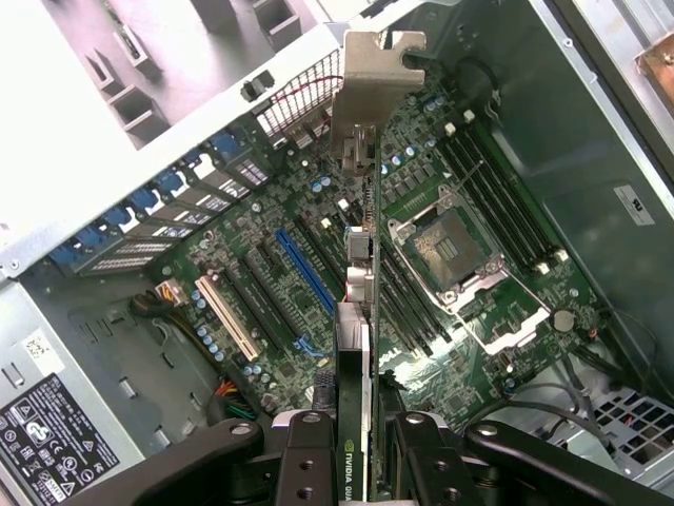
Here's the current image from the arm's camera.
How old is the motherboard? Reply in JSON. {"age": null, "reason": "can't tell from the photo"}
Looking at this photo, what's the depth of the motherboard @ (x=463, y=316)? Answer in cm. Roughly is fine. 38 centimetres
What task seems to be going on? A gripper seems to be installing or removing an expansion card in an open computer.
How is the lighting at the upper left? Very bright and overexposed.
Which of these two is further from the camera: pixel (x=618, y=306), pixel (x=103, y=366)? pixel (x=618, y=306)
